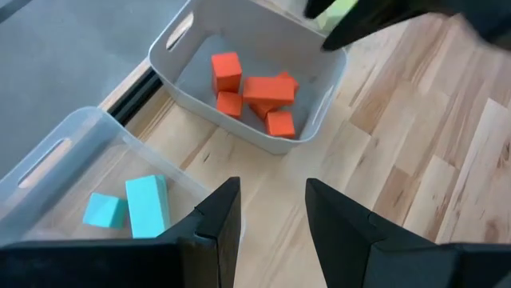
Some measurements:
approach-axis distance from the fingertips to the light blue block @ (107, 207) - 13 cm
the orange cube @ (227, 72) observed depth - 29 cm
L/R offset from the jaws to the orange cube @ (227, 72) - left: 4 cm
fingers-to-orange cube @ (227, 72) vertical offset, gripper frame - up: 3 cm
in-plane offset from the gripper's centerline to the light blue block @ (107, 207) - left: 16 cm and down: 9 cm
